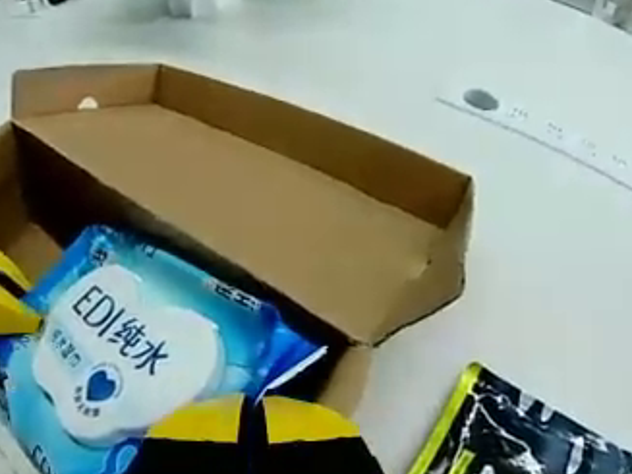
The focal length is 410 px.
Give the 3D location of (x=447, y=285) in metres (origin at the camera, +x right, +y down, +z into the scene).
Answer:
(0.046, 0.017, 0.138)

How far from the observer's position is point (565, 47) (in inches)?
20.02

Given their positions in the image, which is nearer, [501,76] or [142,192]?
[142,192]

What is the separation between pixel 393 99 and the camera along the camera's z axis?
0.390 meters

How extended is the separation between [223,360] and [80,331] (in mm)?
76

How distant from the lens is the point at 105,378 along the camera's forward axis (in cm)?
14.1

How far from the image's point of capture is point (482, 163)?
33.0cm

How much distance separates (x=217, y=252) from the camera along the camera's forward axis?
163mm

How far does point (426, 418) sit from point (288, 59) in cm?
40.1

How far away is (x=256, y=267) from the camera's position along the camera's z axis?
161 mm

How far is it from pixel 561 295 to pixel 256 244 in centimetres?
21.6

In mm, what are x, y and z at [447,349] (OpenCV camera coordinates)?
(80, 66, 229)

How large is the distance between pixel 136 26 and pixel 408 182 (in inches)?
21.52

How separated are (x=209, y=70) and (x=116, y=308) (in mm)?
356

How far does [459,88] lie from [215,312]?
0.373m

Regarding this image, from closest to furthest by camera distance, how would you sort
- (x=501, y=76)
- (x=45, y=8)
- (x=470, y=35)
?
(x=501, y=76) < (x=470, y=35) < (x=45, y=8)

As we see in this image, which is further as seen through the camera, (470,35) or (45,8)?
(45,8)

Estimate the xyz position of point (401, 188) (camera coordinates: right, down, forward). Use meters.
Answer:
(0.058, -0.032, 0.273)

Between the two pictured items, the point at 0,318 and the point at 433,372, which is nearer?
the point at 0,318

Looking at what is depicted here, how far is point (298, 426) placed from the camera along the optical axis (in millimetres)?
94

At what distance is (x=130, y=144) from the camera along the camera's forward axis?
248mm

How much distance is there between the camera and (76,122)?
25.9cm

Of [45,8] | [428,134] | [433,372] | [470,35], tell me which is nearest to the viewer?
[433,372]
